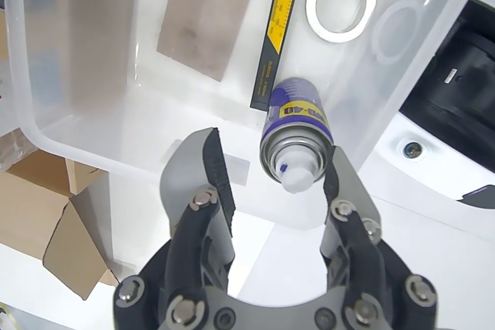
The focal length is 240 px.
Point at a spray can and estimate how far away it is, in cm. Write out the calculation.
Location: (296, 140)
Opposite edges: (264, 128), (332, 143)
Apparent size = sqrt((332 - 264)**2 + (143 - 128)**2) = 70 px
Actual size ~ 3.9 cm
Depth = focal length * actual size / apparent size = 240 * 3.9 / 70 = 13.4 cm
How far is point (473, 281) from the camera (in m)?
1.419
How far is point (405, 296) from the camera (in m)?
0.069
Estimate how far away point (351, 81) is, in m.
0.203
